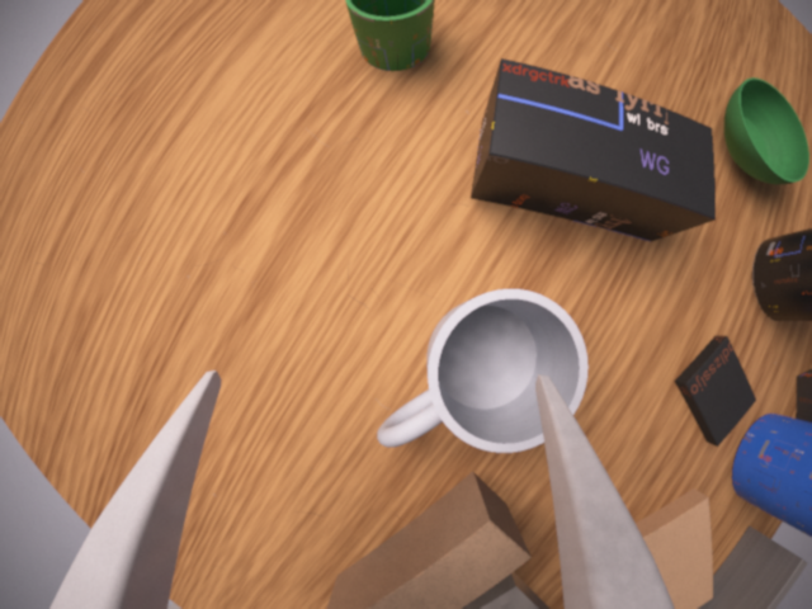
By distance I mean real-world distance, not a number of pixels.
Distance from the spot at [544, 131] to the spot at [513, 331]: 11.6 cm
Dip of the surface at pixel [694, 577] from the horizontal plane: 0 deg
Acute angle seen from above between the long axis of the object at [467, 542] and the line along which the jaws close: 43 deg
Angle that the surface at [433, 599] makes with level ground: 0 deg
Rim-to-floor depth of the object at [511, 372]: 6.6 cm
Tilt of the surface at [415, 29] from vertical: 2 deg
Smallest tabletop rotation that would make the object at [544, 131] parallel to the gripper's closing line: 11 deg
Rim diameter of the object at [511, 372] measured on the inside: 6.3 cm
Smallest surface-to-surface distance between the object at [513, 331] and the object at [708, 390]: 10.0 cm
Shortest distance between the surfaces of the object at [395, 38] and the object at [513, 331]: 15.8 cm
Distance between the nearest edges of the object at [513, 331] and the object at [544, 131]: 5.7 cm
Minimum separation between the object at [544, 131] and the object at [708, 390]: 8.5 cm
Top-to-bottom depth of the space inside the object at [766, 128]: 3.8 cm
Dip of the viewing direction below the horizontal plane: 87 deg
